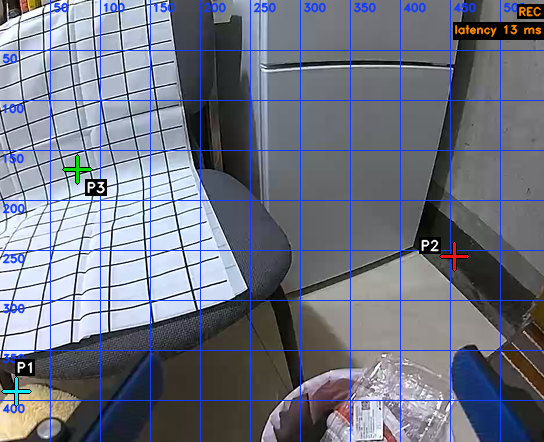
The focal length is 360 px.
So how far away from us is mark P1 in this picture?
28.7 cm
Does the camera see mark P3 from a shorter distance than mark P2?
Yes
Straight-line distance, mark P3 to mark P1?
39.3 cm
